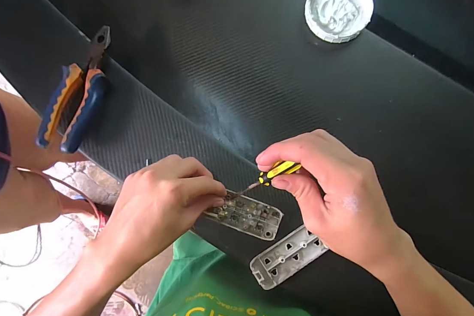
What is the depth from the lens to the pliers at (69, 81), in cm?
32.6
